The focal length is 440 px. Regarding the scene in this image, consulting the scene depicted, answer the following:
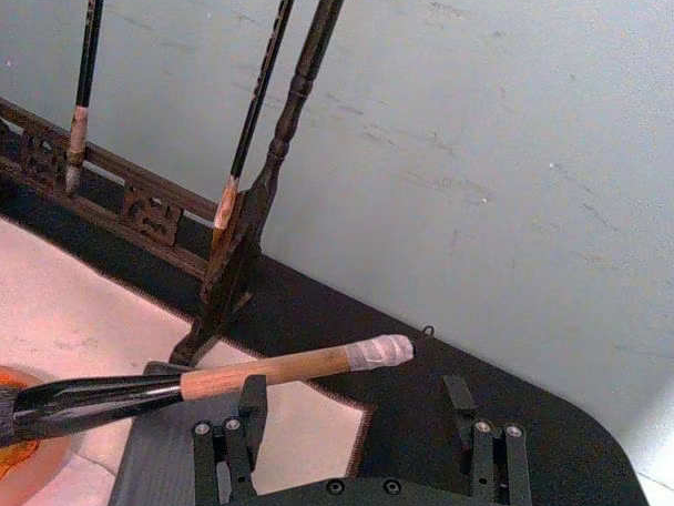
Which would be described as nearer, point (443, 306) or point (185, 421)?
point (185, 421)

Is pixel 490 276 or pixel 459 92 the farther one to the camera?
pixel 490 276

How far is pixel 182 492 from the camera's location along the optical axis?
8.83 inches

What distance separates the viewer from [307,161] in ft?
1.46

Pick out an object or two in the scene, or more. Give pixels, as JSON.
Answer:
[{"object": "brush", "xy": [261, 368]}]

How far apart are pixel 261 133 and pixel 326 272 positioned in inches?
6.40

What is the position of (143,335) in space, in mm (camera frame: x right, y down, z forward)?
(-142, 61, 319)

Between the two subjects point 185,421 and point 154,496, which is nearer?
point 154,496

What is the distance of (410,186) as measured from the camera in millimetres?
425

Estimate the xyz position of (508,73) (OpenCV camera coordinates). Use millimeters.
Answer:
(146, -152, 369)

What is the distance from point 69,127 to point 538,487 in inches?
23.51

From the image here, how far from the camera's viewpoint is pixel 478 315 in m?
0.45

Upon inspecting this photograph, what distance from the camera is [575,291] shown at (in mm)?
418

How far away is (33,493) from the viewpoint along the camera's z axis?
0.21 meters

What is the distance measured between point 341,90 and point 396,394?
0.916 ft

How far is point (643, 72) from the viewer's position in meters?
0.34

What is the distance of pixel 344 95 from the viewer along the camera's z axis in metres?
0.41

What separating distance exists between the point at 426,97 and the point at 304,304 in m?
0.23
